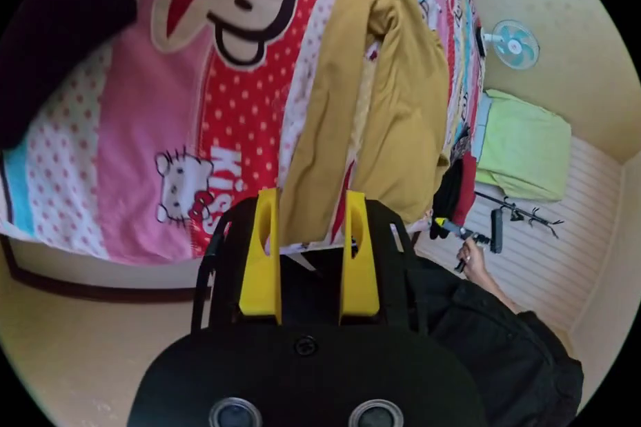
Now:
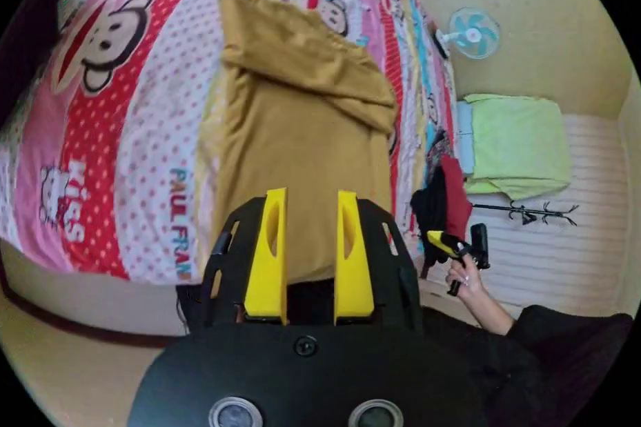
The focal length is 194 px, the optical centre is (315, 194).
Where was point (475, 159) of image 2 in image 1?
[482, 149]
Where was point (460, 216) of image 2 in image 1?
[466, 206]
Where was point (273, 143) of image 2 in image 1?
[380, 141]
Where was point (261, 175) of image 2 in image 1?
[372, 167]
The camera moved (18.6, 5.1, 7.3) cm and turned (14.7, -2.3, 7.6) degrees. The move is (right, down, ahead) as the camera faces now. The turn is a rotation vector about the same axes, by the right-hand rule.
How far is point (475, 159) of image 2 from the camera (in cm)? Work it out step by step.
In image 1: (482, 149)
Lens distortion: too large to triangulate
Estimated depth ≈ 137.8 cm
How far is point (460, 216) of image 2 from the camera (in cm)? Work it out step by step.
In image 1: (466, 206)
Lens distortion: too large to triangulate
Estimated depth ≈ 56.2 cm
